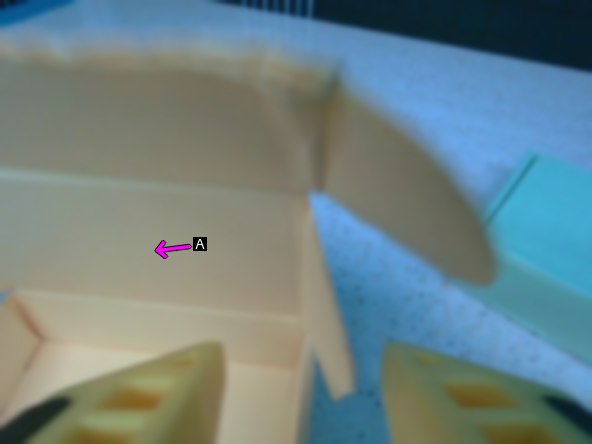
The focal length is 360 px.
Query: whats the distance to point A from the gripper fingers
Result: around 6.6 centimetres
